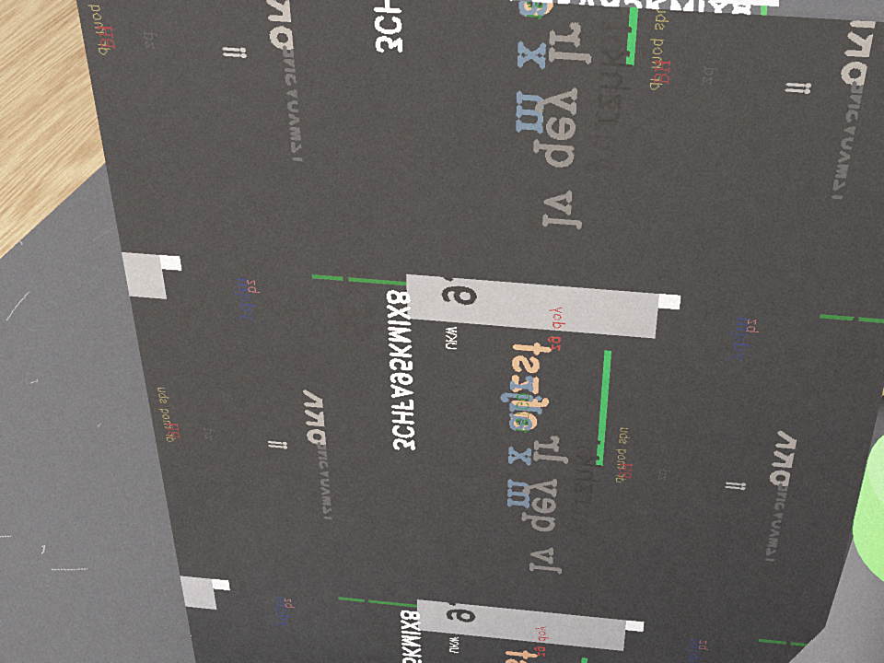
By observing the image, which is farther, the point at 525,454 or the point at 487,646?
the point at 487,646

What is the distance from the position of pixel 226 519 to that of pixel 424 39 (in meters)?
0.179

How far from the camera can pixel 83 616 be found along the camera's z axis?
563mm

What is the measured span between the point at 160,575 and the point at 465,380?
0.196 m

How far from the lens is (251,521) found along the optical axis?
0.478 m

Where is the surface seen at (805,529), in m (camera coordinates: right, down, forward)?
(0.101, 0.055, 0.449)

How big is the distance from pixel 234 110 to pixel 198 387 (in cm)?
9.4

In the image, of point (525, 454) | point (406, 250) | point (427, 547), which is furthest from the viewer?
point (427, 547)

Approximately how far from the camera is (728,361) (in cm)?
41.2

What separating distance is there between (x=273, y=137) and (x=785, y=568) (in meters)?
0.194

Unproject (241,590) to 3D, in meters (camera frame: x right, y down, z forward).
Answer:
(-0.062, 0.080, 0.500)

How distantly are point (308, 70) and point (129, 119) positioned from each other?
4.8cm

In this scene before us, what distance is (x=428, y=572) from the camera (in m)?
0.483

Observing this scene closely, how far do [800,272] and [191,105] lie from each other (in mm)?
152

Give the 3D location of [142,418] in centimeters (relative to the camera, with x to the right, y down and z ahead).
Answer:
(-11.8, 3.4, 63.7)

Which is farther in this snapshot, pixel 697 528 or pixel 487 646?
pixel 487 646

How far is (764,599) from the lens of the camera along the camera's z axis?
47.0 cm

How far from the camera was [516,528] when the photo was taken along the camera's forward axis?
46.4 cm

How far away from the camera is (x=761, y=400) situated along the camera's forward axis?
1.375 feet

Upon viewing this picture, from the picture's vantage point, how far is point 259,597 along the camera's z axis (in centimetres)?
50.1

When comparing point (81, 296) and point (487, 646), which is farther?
point (81, 296)

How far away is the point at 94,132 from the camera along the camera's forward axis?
8.119 feet

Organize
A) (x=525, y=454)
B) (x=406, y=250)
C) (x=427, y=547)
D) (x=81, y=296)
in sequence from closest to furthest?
(x=406, y=250) → (x=525, y=454) → (x=427, y=547) → (x=81, y=296)
